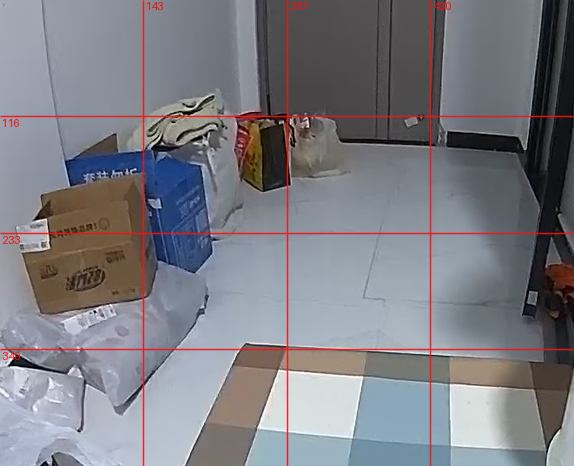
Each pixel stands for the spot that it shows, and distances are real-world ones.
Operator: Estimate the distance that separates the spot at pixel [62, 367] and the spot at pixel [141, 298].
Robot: 22.1 centimetres.
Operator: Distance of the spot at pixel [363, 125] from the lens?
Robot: 255.6 centimetres.
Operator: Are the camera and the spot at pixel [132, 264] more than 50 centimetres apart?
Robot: Yes.
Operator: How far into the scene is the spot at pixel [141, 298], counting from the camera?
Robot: 110.4 centimetres.
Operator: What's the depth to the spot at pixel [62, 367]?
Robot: 102.8 centimetres.
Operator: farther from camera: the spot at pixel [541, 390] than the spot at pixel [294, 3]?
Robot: No.
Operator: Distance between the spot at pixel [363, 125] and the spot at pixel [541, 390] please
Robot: 231.6 centimetres.
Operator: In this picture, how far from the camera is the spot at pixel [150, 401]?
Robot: 98.8 centimetres.
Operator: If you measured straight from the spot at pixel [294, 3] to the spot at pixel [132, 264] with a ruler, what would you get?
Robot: 176.5 centimetres.
